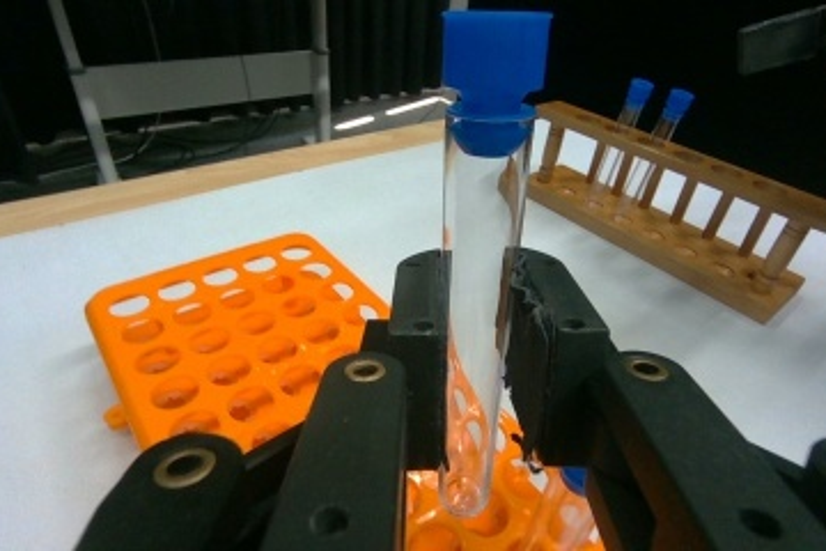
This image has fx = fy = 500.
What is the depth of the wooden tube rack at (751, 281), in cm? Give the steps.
True span ≈ 8.8 cm
Opposite edges: (653, 262), (695, 152)
Span in pixels = √((695 - 653)² + (262 - 152)²) = 118 px
Distance from the camera = focal length · true span / span in pixels = 500 · 8.8 / 118 = 37.3 cm
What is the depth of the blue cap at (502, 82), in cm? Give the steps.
True span ≈ 1.3 cm
Opposite edges: (443, 82), (542, 82)
Span in pixels = 542 - 443 = 99 px
Distance from the camera = focal length · true span / span in pixels = 500 · 1.3 / 99 = 6.6 cm
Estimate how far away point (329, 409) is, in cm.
6.3
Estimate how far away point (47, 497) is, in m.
0.21
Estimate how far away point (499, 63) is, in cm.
6.1
